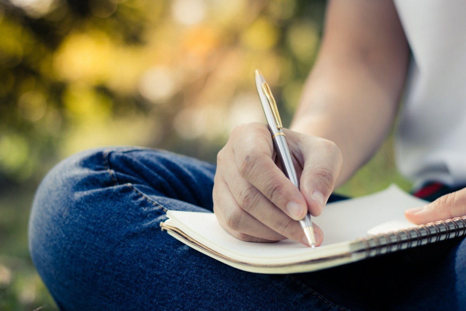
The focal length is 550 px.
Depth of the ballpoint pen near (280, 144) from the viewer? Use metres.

0.37 m

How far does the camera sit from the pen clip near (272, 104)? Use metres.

0.40 m

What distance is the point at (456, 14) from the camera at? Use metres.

0.49 m

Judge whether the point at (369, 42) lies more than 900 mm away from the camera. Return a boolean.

false

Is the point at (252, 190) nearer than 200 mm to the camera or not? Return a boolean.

false

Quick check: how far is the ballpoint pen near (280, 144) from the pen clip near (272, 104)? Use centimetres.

4 cm

